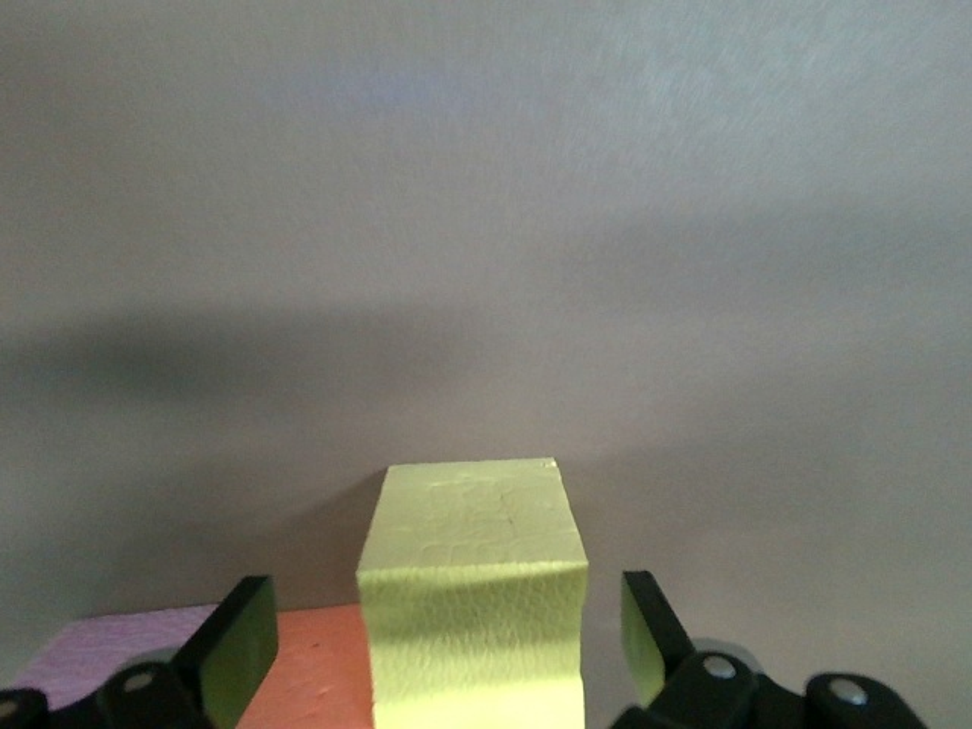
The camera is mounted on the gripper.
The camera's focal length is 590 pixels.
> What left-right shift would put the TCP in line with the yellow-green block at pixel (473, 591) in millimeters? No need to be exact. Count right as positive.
7
